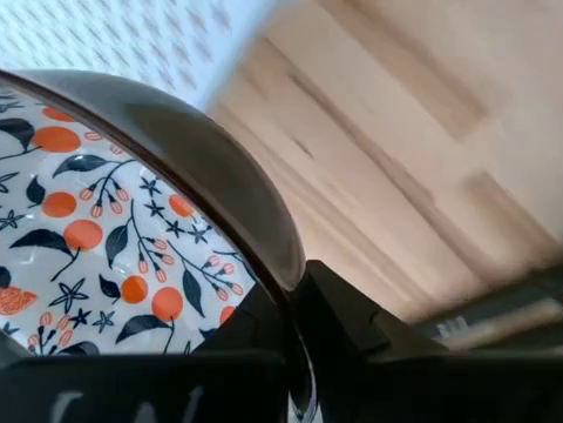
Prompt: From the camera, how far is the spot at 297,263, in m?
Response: 0.094 m.

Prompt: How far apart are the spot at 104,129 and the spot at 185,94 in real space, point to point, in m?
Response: 0.111 m.

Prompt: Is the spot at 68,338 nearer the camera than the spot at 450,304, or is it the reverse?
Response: The spot at 68,338.

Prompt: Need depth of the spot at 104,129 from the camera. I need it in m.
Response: 0.071 m.

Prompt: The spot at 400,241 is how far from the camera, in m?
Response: 0.346 m.

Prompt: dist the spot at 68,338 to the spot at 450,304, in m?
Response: 0.335 m.

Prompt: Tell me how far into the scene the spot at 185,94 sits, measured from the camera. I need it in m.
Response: 0.175 m.

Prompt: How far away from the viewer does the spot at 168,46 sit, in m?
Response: 0.165 m.

